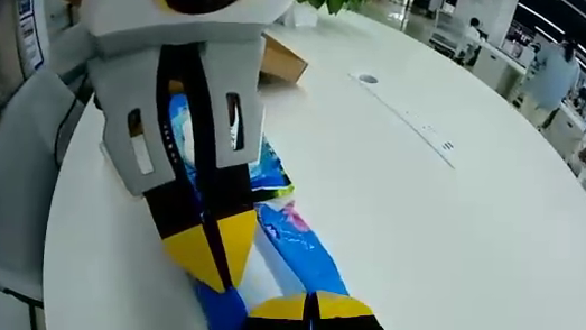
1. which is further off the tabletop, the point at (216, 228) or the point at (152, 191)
the point at (152, 191)
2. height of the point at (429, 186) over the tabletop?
approximately 0 mm
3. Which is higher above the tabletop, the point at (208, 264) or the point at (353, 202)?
the point at (208, 264)
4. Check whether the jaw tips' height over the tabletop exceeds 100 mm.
no
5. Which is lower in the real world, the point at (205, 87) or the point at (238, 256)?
the point at (238, 256)
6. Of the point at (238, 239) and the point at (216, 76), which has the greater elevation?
the point at (216, 76)
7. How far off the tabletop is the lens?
approximately 193 mm
